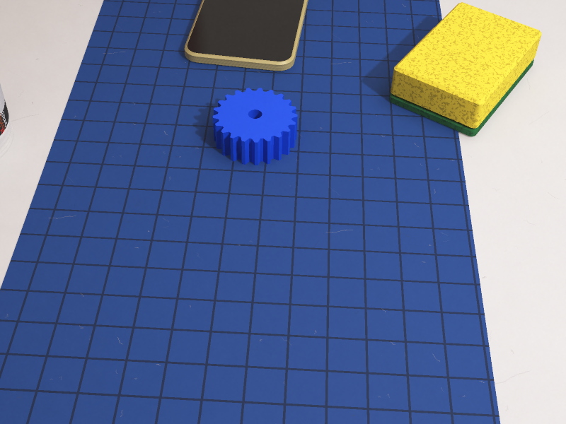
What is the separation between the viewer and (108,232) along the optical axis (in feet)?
1.54

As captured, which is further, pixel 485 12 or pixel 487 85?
pixel 485 12

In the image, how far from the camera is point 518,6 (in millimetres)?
637

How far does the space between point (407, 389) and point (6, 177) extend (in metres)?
0.27

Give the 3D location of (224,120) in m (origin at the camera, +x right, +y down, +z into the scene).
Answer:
(-0.036, -0.056, 0.509)

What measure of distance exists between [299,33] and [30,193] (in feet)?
0.73

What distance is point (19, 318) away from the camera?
428 mm

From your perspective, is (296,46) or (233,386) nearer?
(233,386)

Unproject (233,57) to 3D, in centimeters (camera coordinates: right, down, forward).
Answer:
(-3.4, -10.6, 57.2)

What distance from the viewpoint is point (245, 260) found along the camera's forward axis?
45.8cm

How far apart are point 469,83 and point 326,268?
0.525 feet

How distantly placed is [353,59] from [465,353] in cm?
24.9

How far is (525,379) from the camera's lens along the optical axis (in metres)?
0.41

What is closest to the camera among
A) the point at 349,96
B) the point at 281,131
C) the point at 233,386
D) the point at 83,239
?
the point at 233,386

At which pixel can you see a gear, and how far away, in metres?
(255, 126), 0.506 metres

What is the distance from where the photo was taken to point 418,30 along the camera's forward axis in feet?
2.01

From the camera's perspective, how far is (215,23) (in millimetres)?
599

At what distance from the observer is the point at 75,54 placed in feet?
1.92
